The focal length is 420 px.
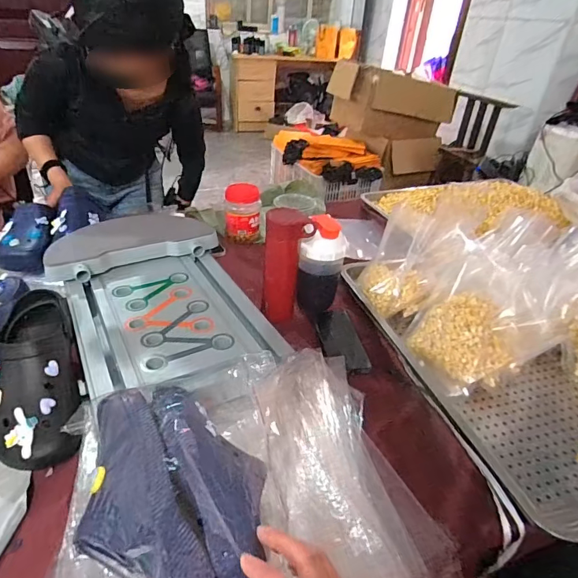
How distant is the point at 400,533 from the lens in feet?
1.639

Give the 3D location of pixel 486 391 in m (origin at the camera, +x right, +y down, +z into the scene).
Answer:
(0.333, 0.173, 0.730)

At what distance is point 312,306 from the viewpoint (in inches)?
32.82

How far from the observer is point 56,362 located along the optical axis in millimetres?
558

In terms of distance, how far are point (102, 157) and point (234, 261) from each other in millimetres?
581

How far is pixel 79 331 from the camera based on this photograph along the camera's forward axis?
2.189 feet

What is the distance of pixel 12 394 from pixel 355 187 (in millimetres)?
2621

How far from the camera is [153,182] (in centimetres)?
140.9

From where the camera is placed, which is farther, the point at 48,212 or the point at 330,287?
the point at 48,212

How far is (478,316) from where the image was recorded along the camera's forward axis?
0.710 m

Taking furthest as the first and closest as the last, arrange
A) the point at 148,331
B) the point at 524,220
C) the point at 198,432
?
the point at 524,220 > the point at 148,331 > the point at 198,432

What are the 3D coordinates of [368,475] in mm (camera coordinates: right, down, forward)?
(103, 244, 556)

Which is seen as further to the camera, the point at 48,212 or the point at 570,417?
the point at 48,212

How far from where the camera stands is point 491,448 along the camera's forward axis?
25.09 inches

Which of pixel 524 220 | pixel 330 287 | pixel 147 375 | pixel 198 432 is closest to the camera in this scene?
pixel 198 432

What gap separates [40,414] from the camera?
0.527 meters

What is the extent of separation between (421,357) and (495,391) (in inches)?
5.09

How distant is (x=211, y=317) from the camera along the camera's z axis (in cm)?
71.8

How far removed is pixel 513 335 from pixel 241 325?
0.479 metres

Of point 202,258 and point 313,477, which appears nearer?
point 313,477

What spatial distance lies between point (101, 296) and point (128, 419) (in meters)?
0.381

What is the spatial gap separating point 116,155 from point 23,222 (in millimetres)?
389

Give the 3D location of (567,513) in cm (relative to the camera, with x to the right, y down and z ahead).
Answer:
(35.1, 28.3, 55.3)
